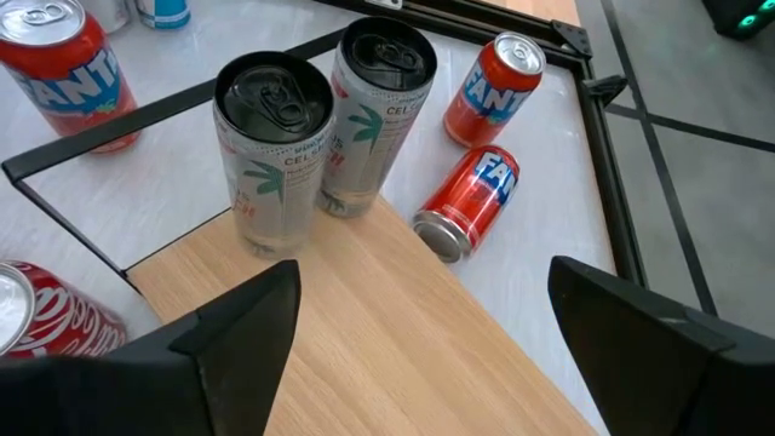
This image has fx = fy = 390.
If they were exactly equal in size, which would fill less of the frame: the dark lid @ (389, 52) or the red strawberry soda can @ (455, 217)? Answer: the red strawberry soda can
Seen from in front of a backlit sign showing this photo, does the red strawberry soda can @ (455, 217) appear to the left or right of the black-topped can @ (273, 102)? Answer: right
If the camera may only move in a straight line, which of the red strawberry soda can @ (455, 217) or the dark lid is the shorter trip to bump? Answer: the dark lid
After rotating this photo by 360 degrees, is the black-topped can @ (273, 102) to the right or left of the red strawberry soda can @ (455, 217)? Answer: left
